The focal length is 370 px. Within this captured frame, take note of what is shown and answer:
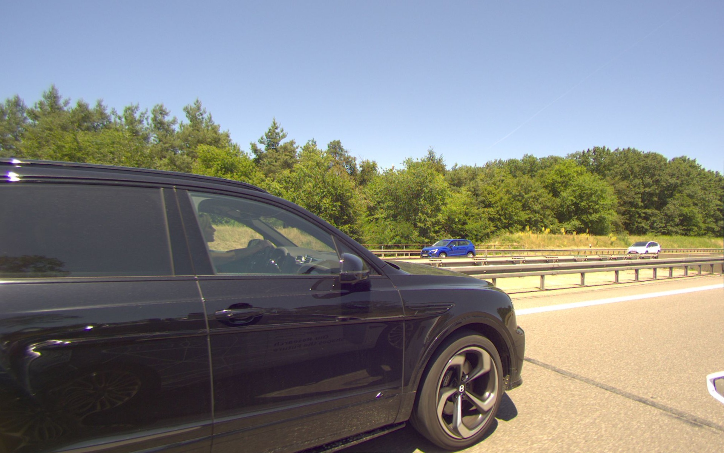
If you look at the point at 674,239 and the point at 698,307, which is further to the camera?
the point at 674,239

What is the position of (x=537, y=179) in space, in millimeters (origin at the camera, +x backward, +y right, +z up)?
(-68900, 32155, 8761)

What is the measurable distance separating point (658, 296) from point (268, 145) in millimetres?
46065

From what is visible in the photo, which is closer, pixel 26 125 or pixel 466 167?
pixel 26 125

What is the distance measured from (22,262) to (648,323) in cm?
806

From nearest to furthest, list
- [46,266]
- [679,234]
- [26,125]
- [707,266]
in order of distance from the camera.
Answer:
[46,266] < [707,266] < [26,125] < [679,234]

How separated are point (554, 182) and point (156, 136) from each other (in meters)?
69.0

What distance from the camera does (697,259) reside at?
1511 cm

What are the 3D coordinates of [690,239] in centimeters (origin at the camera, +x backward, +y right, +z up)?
(-7000, 6138, -192)

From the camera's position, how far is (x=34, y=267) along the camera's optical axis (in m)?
2.15

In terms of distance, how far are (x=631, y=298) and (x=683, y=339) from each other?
3825 millimetres

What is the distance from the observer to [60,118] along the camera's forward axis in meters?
37.8

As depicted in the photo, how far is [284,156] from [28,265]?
43.7 m

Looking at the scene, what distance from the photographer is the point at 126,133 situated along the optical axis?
3431 centimetres

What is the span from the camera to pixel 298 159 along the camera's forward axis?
42.6m

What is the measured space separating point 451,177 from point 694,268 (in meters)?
52.3

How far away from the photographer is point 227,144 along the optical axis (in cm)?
4008

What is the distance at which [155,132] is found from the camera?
42369 mm

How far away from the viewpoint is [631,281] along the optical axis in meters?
11.8

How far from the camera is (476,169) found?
64843mm

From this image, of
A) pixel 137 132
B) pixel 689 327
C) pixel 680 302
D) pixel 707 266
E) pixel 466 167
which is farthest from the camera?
pixel 466 167

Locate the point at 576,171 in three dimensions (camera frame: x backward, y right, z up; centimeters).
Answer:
(-7580, 4326, 1140)
